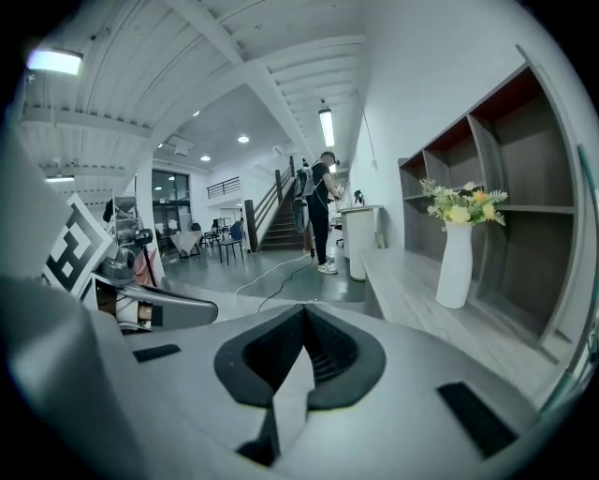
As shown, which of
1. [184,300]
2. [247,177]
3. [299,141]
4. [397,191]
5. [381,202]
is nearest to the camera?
[184,300]

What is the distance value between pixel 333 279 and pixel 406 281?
3.550 feet

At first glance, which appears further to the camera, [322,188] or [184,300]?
[322,188]

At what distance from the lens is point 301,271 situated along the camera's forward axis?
186.0cm

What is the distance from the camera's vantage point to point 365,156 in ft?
6.62

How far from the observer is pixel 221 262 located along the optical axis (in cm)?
267.0

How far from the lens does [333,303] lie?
109.2 cm

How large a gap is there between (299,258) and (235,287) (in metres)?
1.21

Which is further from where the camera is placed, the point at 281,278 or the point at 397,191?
the point at 281,278

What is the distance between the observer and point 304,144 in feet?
9.32

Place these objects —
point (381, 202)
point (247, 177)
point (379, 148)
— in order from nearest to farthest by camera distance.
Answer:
point (379, 148), point (381, 202), point (247, 177)

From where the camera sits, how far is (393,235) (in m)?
1.34

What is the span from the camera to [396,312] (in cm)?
31.9

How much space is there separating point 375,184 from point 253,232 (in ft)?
9.07

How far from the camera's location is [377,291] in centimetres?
44.5

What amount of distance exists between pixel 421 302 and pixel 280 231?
3544 millimetres

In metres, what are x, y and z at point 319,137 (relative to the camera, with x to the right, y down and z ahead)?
(0.372, -2.284, 2.850)

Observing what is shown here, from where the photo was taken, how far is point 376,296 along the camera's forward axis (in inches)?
16.29

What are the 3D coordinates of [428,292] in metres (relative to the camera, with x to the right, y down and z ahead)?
(0.412, 0.182, 0.361)

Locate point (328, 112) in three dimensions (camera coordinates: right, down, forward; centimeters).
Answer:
(36.7, -178.0, 163.6)

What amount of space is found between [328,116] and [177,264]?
435.3cm

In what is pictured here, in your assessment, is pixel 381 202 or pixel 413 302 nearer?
pixel 413 302

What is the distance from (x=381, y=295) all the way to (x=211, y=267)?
2.80 meters
